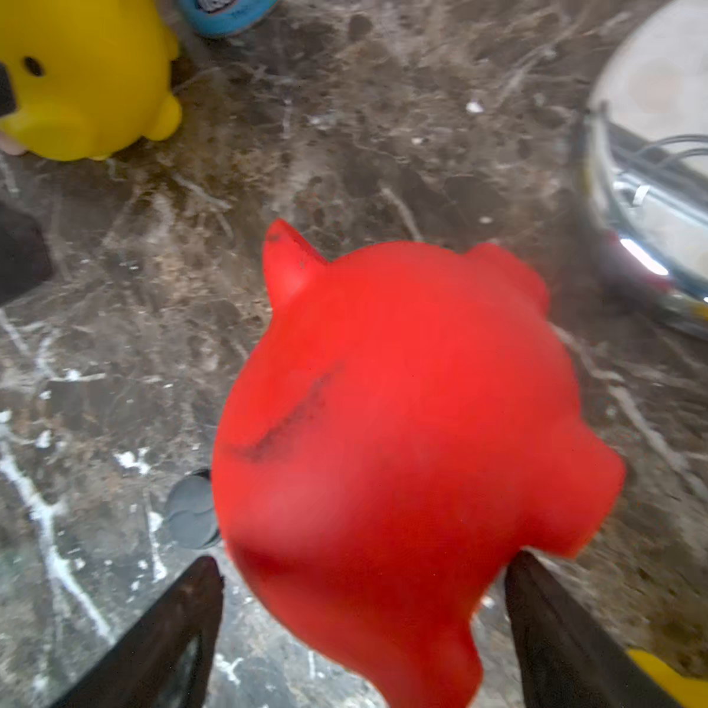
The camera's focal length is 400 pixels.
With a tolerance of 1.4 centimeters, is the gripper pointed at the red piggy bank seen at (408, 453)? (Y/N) N
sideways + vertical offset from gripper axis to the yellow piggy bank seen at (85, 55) The gripper should go 13.1 centimeters to the left and 12.1 centimeters up.
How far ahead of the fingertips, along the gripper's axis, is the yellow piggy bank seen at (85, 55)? Close to 15.9 centimeters.
